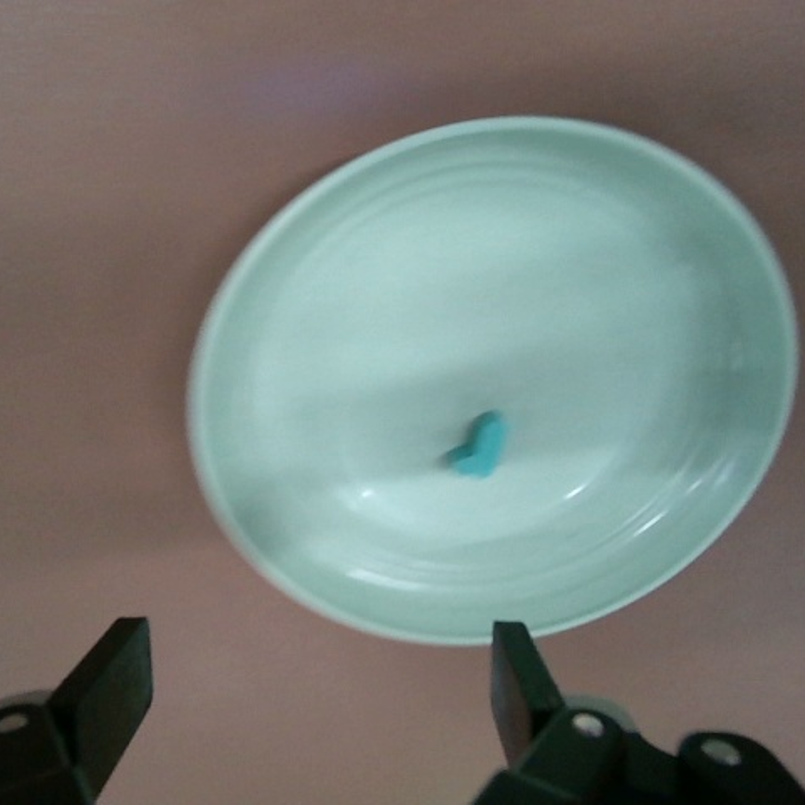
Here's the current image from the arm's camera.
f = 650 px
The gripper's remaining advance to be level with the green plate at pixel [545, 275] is 6.0 centimetres.
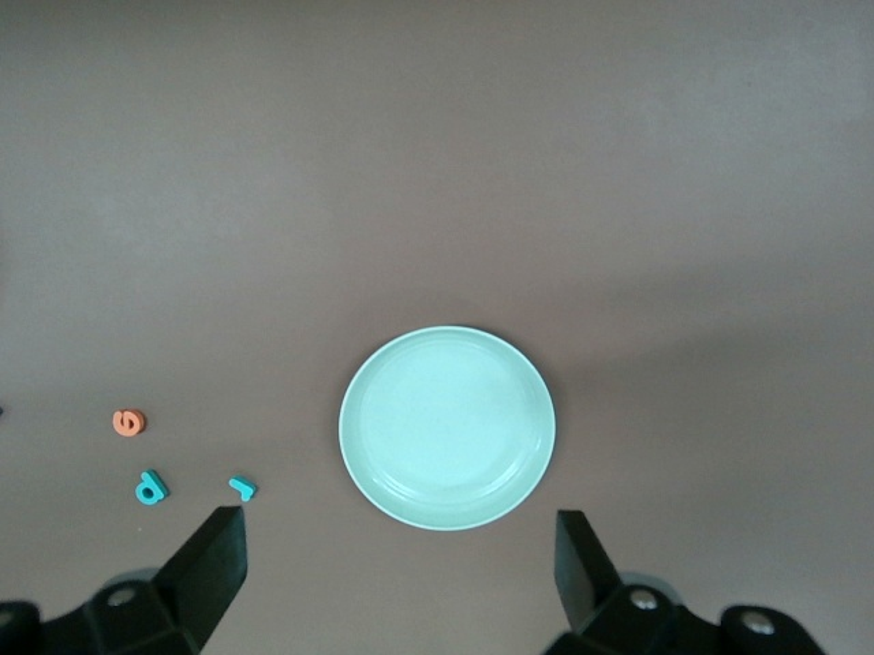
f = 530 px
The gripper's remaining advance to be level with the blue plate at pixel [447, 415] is 33.4 centimetres.
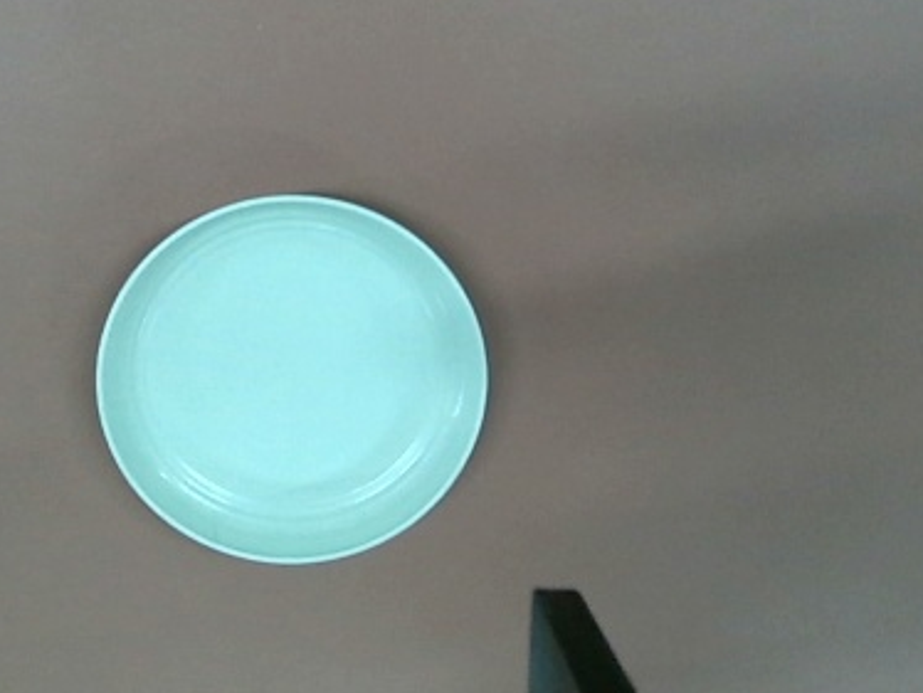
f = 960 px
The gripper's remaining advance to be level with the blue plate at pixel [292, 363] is 33.9 centimetres.
